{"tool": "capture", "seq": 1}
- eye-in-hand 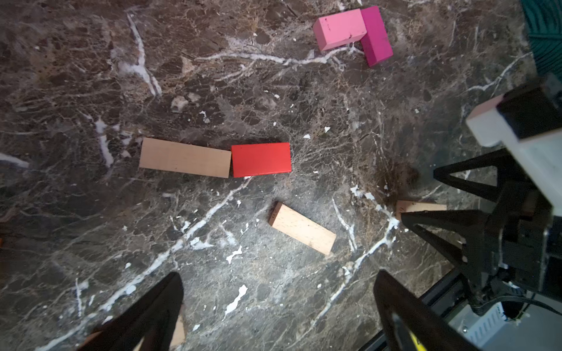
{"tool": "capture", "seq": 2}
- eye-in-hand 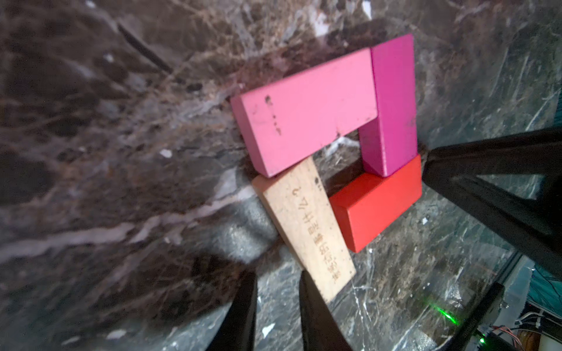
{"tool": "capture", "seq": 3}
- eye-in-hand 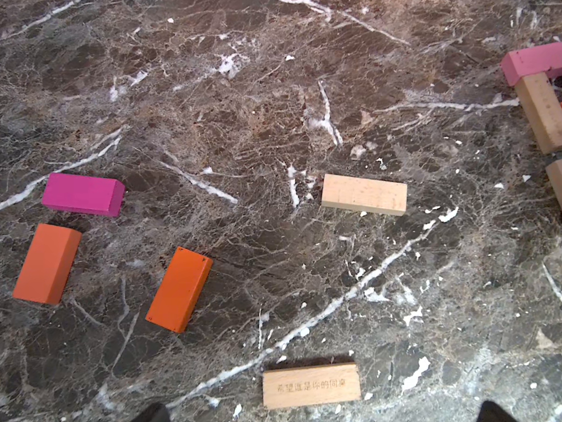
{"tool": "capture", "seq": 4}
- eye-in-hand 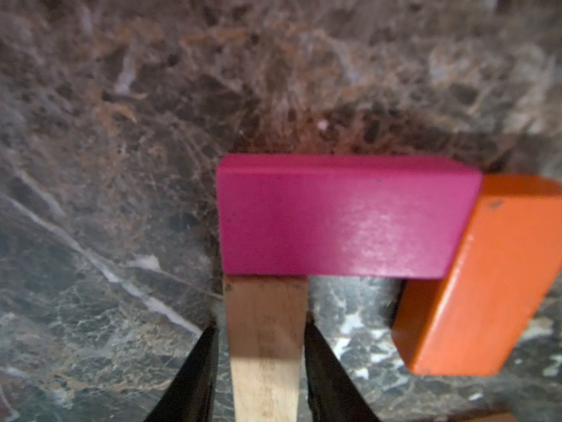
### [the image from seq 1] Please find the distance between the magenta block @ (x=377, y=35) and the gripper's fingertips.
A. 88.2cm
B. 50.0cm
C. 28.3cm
C. 28.3cm

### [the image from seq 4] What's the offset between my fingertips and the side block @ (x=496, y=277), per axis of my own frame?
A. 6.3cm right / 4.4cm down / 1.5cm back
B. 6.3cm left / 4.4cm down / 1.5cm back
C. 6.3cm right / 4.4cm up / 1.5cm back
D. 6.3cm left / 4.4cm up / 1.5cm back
C. 6.3cm right / 4.4cm up / 1.5cm back

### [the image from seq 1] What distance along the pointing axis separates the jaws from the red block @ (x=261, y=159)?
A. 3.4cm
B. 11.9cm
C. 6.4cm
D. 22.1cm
B. 11.9cm

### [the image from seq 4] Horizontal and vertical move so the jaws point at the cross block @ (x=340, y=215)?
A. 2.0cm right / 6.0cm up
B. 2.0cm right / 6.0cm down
A. 2.0cm right / 6.0cm up

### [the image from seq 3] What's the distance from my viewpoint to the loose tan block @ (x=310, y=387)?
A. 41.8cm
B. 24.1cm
B. 24.1cm

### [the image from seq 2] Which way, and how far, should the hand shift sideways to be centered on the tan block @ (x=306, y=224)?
1.4cm right

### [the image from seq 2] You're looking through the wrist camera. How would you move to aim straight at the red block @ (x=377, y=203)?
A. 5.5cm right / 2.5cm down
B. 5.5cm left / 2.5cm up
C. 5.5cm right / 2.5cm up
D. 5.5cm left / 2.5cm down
C. 5.5cm right / 2.5cm up

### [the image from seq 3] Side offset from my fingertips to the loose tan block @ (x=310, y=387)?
0.7cm left

